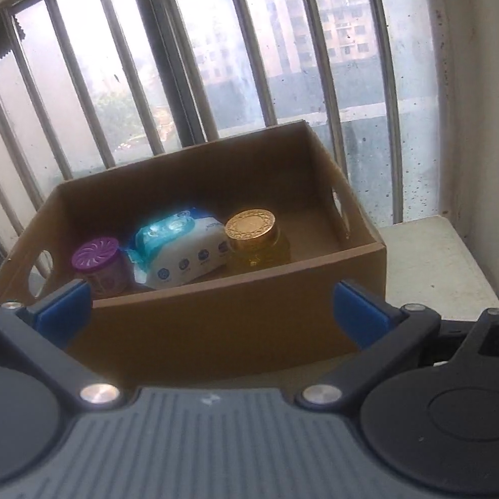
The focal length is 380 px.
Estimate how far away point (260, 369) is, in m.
0.327
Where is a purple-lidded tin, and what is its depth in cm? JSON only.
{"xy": [99, 261], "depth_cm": 47.5}
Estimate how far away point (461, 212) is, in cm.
82.3
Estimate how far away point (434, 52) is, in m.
0.663
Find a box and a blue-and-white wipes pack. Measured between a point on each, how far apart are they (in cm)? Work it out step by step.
Box: pixel (220, 327), depth ≈ 29.8 cm
Blue-and-white wipes pack: pixel (180, 247), depth ≈ 44.7 cm
Gap across the image ≈ 6.4 cm
Depth gap = 44.7 − 29.8 = 14.9 cm
Distance = √(gap across the image² + depth gap²) = √(6.4² + 14.9²) = 16.2 cm
